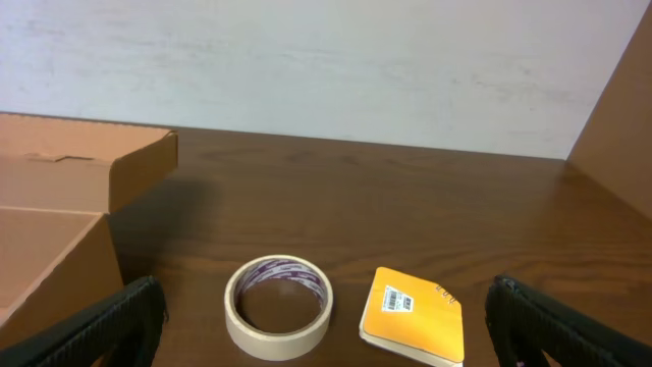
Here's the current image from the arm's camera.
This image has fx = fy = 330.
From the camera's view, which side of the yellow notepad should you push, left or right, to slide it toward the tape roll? right
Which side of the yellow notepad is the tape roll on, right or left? left
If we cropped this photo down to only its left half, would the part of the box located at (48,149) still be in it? yes
